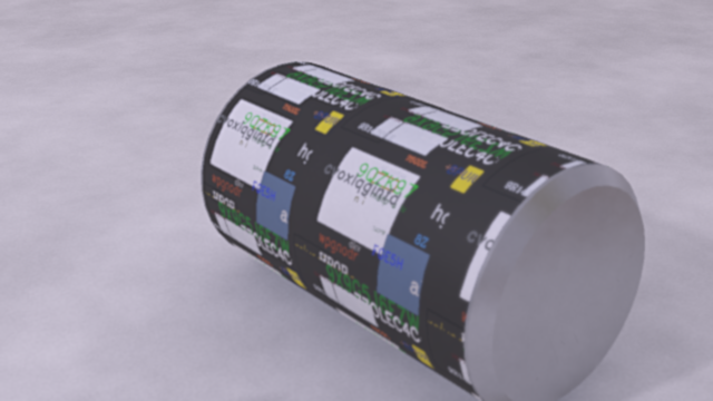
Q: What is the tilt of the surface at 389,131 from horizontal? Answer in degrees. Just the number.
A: 21
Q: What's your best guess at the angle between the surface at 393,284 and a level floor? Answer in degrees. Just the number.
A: 86
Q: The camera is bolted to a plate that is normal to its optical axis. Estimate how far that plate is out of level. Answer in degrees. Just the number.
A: 66
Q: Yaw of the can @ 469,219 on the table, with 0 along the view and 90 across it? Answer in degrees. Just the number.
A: 40
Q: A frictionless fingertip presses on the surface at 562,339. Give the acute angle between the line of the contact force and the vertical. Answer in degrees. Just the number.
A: 90
